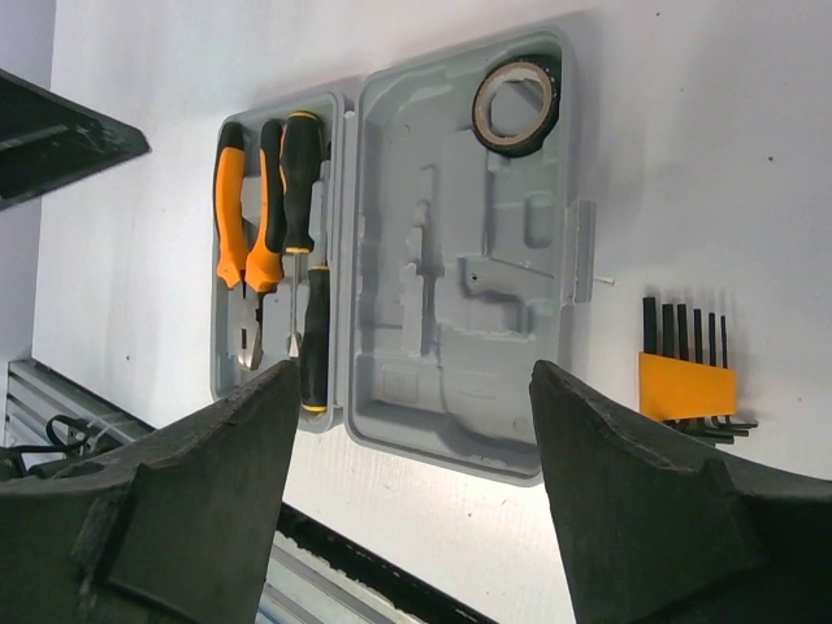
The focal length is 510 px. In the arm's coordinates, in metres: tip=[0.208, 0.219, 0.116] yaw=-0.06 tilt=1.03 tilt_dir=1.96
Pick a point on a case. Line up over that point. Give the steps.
Case: pixel (442, 260)
Where the gripper would land: (539, 348)
Error right in the image ≈ -0.055 m
Error up in the image ≈ 0.043 m
Image right, in the arm's axes = (cos(yaw), sin(yaw)) = (cos(-0.06), sin(-0.06)) = (0.998, -0.060)
Image up, in the arm's axes = (-sin(yaw), cos(yaw)) = (0.060, 0.998)
Move = error right · image right + error up · image up = -0.055 · (0.998, -0.060) + 0.043 · (0.060, 0.998) = (-0.052, 0.046) m
New position = tip + move = (0.208, 0.219) + (-0.052, 0.046) = (0.156, 0.265) m
Length of the move = √((-0.052)² + 0.046²) = 0.069 m
Lined up already (within 0.02 m)? 0.069 ≥ 0.02, so no
